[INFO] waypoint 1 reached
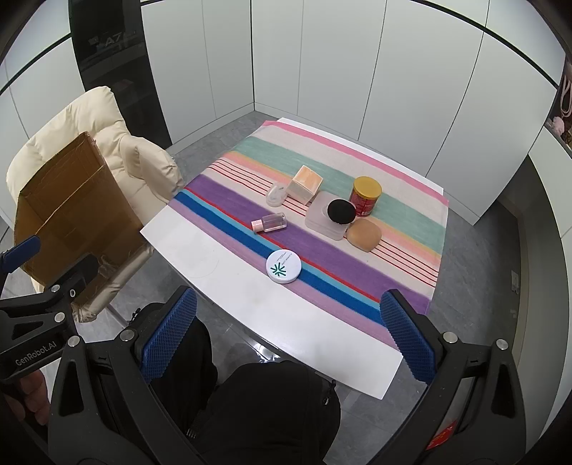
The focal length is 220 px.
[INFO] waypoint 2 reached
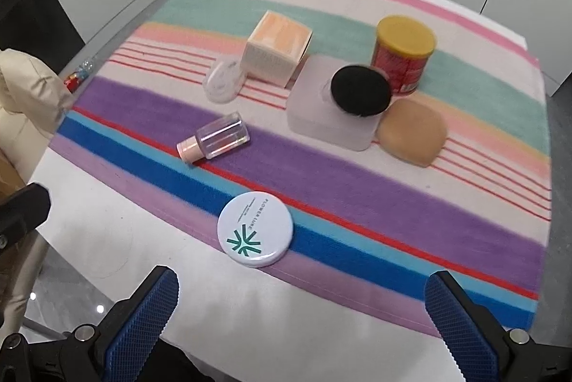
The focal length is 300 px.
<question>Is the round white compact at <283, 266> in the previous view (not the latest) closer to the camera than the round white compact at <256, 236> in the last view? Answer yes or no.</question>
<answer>no</answer>
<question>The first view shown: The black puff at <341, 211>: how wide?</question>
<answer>about 0.053 meters</answer>
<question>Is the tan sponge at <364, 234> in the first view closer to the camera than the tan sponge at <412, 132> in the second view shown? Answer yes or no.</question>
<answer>no</answer>
